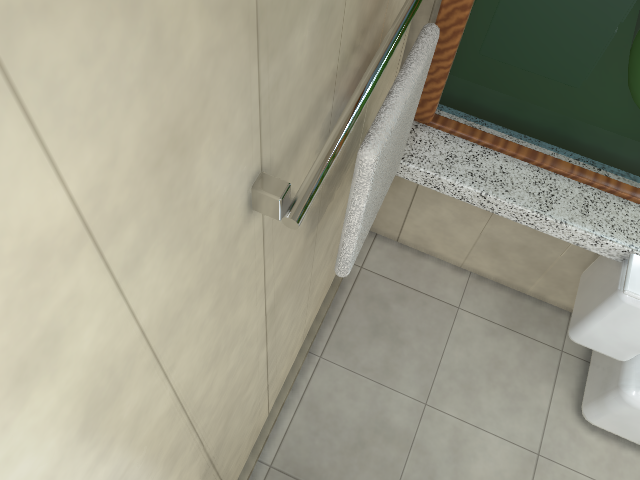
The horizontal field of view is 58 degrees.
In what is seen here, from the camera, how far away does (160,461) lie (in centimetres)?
95.3

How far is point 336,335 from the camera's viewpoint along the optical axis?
2.37 metres

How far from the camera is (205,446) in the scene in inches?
49.49

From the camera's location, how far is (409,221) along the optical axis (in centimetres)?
244.9

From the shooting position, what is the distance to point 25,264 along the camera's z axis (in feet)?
1.33

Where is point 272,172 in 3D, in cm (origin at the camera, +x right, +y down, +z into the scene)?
(-7.4, -10.6, 90.8)

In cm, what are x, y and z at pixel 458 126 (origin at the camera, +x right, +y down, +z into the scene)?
(45.1, -37.0, 189.0)

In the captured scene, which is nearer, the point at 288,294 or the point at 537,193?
the point at 288,294

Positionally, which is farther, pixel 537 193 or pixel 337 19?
pixel 537 193

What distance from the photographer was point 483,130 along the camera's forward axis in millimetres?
1916

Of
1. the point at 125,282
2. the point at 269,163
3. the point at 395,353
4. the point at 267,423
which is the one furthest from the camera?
the point at 395,353

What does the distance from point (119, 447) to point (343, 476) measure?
152.3 cm

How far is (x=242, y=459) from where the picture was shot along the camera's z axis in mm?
1930

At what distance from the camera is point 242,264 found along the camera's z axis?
0.95 meters

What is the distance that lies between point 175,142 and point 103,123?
0.12m

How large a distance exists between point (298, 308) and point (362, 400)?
2.164 ft

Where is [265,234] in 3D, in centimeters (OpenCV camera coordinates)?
(-9.6, -1.0, 102.2)

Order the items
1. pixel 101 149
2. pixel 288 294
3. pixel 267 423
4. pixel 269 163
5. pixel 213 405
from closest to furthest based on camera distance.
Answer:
1. pixel 101 149
2. pixel 269 163
3. pixel 213 405
4. pixel 288 294
5. pixel 267 423

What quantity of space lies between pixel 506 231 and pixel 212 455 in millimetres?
1410

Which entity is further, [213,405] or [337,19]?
[213,405]

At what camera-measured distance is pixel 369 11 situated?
1107 millimetres

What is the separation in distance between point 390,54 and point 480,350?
65.24 inches

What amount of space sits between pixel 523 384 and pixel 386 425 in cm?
58.8
